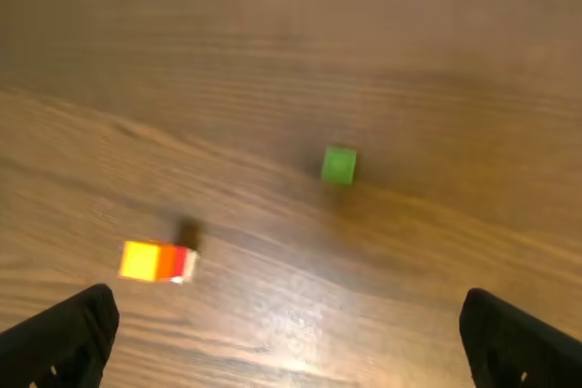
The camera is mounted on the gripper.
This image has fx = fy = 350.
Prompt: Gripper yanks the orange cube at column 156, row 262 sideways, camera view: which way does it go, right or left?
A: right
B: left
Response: A

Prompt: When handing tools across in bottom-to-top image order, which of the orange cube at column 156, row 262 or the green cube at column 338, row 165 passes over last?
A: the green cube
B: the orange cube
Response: A

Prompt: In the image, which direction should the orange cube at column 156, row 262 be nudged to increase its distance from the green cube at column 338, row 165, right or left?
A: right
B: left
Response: B

